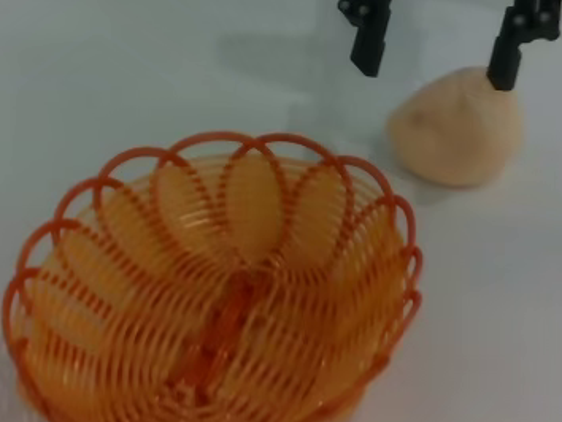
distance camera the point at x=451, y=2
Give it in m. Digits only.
0.643
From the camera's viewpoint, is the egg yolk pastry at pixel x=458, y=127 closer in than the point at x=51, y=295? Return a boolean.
false
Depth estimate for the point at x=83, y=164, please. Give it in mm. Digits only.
453
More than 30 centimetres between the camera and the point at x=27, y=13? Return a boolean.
true
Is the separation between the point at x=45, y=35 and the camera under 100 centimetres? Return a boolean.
true
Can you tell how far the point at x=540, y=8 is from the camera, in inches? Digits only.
16.7
